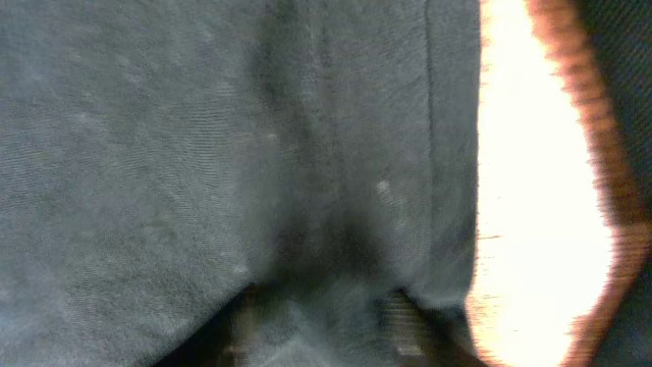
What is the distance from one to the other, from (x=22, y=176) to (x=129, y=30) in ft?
0.187

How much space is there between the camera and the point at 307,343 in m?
0.119

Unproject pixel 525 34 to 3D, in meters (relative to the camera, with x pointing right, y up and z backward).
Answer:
(0.043, 0.032, -0.070)

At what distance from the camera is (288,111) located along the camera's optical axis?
8.5 centimetres

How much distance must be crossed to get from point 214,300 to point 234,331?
33mm

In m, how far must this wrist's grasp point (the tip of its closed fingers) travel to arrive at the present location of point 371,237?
0.024

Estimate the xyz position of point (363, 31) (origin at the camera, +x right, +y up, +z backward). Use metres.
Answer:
(0.009, 0.034, -0.075)

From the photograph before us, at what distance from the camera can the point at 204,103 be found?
8.6cm

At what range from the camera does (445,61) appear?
7.5cm

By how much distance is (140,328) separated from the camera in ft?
0.391

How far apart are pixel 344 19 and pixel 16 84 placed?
8.5 centimetres

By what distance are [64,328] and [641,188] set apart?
18.8cm

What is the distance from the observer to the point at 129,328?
0.392ft

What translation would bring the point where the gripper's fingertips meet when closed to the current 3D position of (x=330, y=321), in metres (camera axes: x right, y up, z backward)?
(0.003, -0.013, -0.018)

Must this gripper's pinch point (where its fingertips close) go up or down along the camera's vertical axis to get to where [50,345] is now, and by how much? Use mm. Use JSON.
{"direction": "down", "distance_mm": 27}

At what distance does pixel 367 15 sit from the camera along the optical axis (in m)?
0.073

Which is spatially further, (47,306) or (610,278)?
(47,306)

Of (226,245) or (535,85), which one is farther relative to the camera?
(226,245)

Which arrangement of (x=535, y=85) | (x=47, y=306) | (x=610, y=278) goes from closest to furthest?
(x=535, y=85)
(x=610, y=278)
(x=47, y=306)

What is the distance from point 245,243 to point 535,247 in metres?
0.085

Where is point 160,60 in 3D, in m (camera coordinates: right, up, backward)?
(-0.040, 0.030, -0.081)

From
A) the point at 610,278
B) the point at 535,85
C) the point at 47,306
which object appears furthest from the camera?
the point at 47,306

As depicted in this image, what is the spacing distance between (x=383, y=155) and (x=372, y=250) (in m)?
0.029

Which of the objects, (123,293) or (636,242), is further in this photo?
(123,293)

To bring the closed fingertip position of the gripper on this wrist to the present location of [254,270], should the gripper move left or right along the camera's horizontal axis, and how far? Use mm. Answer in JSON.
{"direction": "left", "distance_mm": 22}

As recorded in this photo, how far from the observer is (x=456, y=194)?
88mm

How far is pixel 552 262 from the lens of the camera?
0.096 meters
